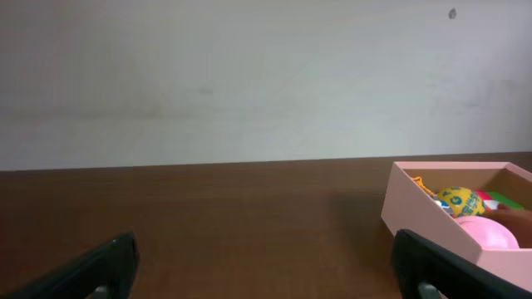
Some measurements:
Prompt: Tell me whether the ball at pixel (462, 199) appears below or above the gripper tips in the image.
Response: Above

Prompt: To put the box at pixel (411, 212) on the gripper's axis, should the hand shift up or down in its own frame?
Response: Down

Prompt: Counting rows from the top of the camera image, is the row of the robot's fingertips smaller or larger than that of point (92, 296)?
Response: Smaller

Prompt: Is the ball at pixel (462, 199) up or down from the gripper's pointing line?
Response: Down

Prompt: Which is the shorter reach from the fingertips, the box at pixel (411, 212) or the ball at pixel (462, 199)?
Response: The box

